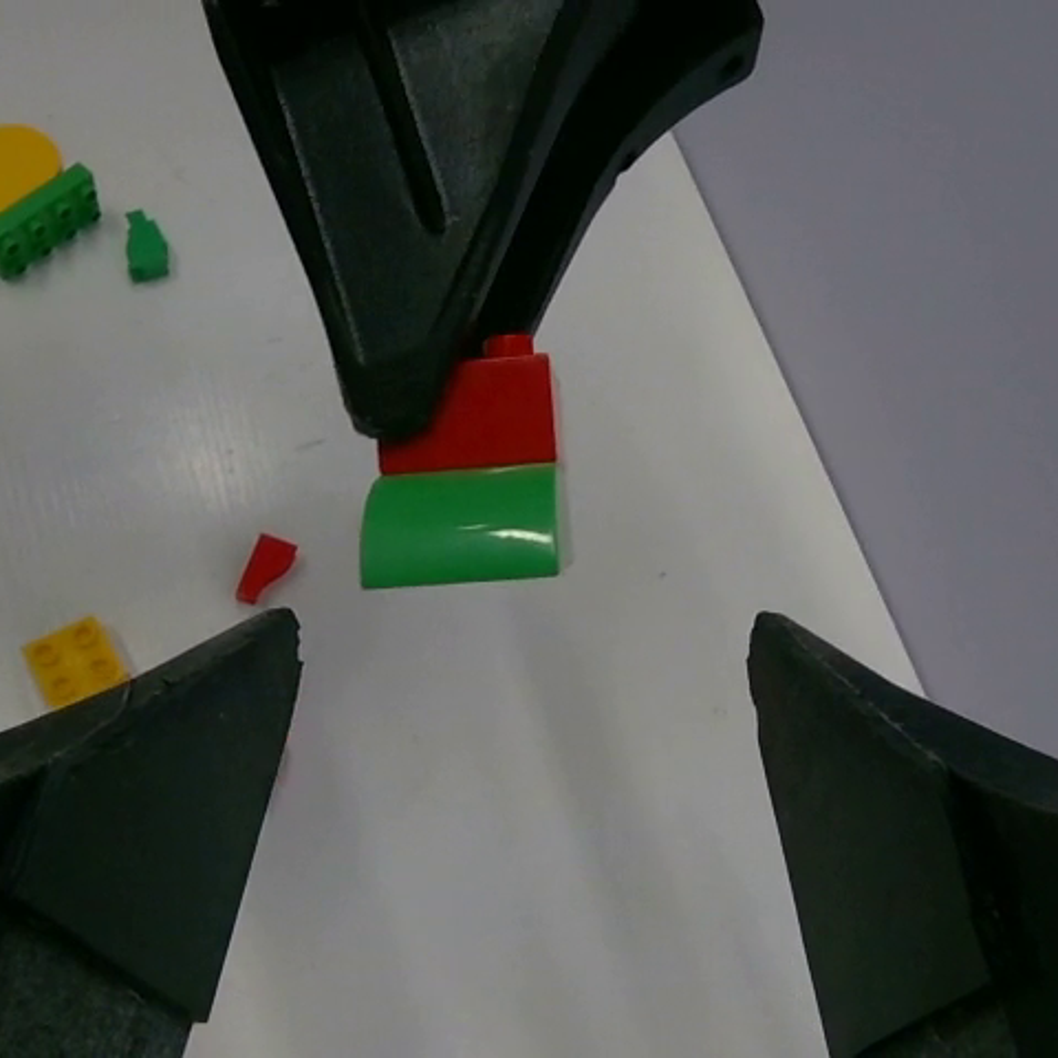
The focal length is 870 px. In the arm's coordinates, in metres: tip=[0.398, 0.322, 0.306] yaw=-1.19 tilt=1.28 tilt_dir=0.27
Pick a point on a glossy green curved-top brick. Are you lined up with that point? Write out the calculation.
Glossy green curved-top brick: pixel (457, 527)
Spot straight below the gripper: (327, 783)
Error right in the image: about -0.014 m, after correcting for the viewing angle (in raw pixels, the point is right of the landing spot)
Error up in the image: about 0.013 m
Image right, in the arm's axes = (cos(yaw), sin(yaw)) = (cos(-1.19), sin(-1.19)) = (0.372, -0.928)
Image up, in the arm's axes = (-sin(yaw), cos(yaw)) = (0.928, 0.372)
Move = error right * image right + error up * image up = -0.014 * (0.372, -0.928) + 0.013 * (0.928, 0.372) = (0.007, 0.018) m
New position = tip + move = (0.398, 0.322) + (0.007, 0.018) = (0.405, 0.340) m
Distance to move = sqrt(0.007^2 + 0.018^2) = 0.019 m
Lined up (within 0.02 m)? 0.019 < 0.02, so yes
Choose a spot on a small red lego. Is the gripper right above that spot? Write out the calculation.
Small red lego: pixel (272, 560)
Spot straight below the gripper: (327, 783)
Error right in the image: about -0.038 m
Error up in the image: about 0.100 m
Image right, in the arm's axes = (cos(yaw), sin(yaw)) = (cos(-1.19), sin(-1.19)) = (0.372, -0.928)
Image up, in the arm's axes = (-sin(yaw), cos(yaw)) = (0.928, 0.372)
Move = error right * image right + error up * image up = -0.038 * (0.372, -0.928) + 0.100 * (0.928, 0.372) = (0.079, 0.072) m
New position = tip + move = (0.398, 0.322) + (0.079, 0.072) = (0.477, 0.394) m
Distance to move = sqrt(0.079^2 + 0.072^2) = 0.107 m
Lined up (within 0.02 m)? 0.107 >= 0.02, so no
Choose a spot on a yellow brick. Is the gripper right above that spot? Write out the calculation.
Yellow brick: pixel (76, 662)
Spot straight below the gripper: (327, 783)
Error right in the image: about -0.113 m
Error up in the image: about 0.043 m
Image right, in the arm's axes = (cos(yaw), sin(yaw)) = (cos(-1.19), sin(-1.19)) = (0.372, -0.928)
Image up, in the arm's axes = (-sin(yaw), cos(yaw)) = (0.928, 0.372)
Move = error right * image right + error up * image up = -0.113 * (0.372, -0.928) + 0.043 * (0.928, 0.372) = (-0.002, 0.121) m
New position = tip + move = (0.398, 0.322) + (-0.002, 0.121) = (0.396, 0.443) m
Distance to move = sqrt((-0.002)^2 + 0.121^2) = 0.121 m
Lined up (within 0.02 m)? 0.121 >= 0.02, so no
